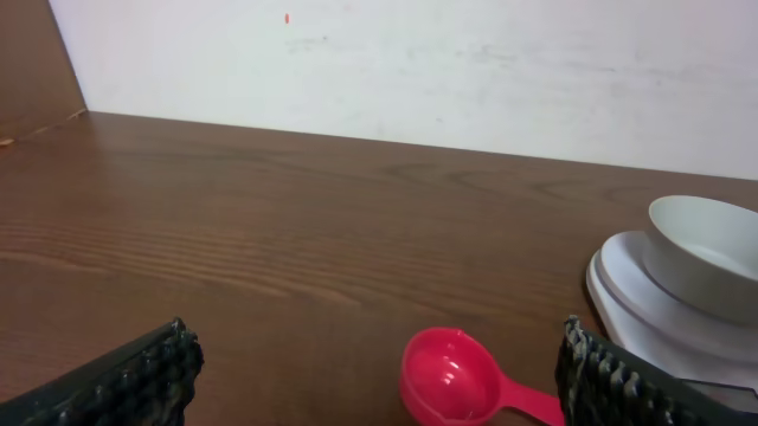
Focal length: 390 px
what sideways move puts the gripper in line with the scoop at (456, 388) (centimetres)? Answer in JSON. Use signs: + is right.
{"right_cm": 5.0}
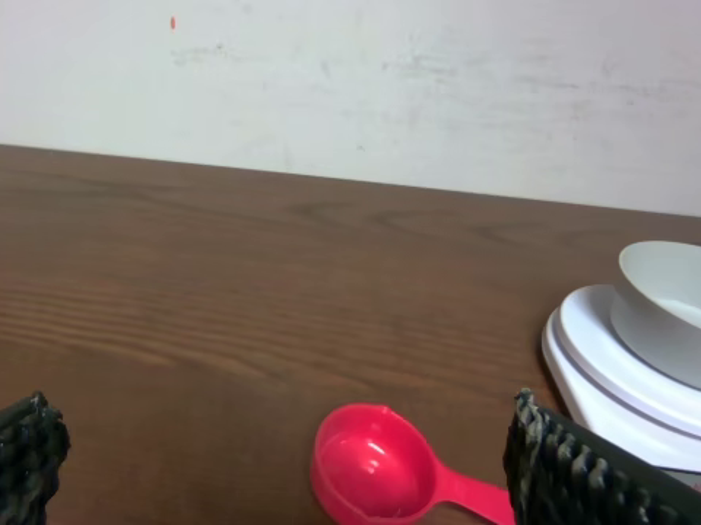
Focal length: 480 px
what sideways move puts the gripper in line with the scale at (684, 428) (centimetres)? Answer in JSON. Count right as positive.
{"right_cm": 22.5}
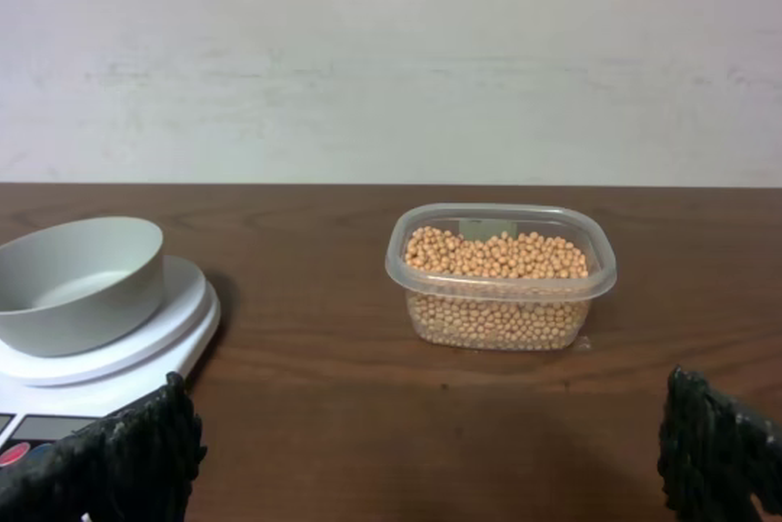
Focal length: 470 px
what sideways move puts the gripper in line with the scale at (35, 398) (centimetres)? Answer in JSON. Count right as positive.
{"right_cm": -24.2}
